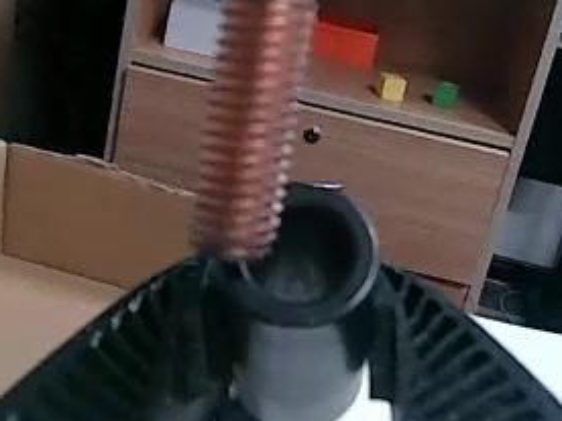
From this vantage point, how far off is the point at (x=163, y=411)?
10.6 centimetres.

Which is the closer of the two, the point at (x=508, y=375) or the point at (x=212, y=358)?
The point at (x=508, y=375).

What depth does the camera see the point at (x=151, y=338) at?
11.6 centimetres.

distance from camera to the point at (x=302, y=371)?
12.6 centimetres.

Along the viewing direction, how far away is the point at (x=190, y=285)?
12.5 centimetres.

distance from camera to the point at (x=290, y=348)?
12.3 centimetres.

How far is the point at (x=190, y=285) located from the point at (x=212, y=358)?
1.1 centimetres.

